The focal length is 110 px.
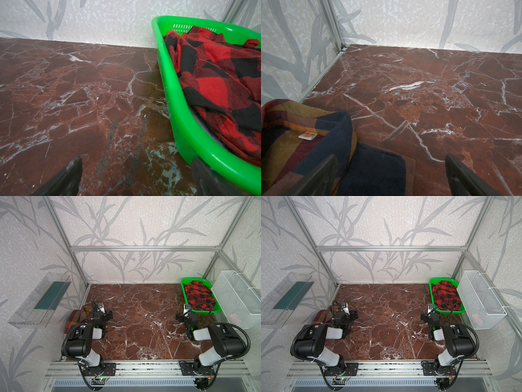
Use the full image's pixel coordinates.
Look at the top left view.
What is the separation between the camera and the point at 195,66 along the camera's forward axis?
0.142m

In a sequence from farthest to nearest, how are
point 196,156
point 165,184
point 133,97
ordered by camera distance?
1. point 133,97
2. point 165,184
3. point 196,156

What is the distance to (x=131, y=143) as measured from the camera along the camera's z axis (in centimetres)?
17.3

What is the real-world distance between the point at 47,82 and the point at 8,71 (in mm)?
107

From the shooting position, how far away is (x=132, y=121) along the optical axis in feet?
0.647

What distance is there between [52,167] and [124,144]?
0.319ft

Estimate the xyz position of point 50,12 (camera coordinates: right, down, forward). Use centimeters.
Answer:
(-25.7, -25.8, 37.0)

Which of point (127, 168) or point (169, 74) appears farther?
point (127, 168)

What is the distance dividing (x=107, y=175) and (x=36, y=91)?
213mm

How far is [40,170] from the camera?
146mm

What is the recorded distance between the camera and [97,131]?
18.3 centimetres

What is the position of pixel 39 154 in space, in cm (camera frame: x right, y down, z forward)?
(-12.6, 7.4, 15.8)

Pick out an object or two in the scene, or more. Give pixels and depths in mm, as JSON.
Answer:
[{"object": "green basket", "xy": [173, 101], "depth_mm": 97}]

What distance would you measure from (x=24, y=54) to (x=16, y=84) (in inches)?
5.02

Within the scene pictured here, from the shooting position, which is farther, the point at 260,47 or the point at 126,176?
the point at 260,47

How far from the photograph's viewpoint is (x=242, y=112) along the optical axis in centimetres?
12.7

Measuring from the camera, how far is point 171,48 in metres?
0.169

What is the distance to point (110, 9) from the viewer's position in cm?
36.0
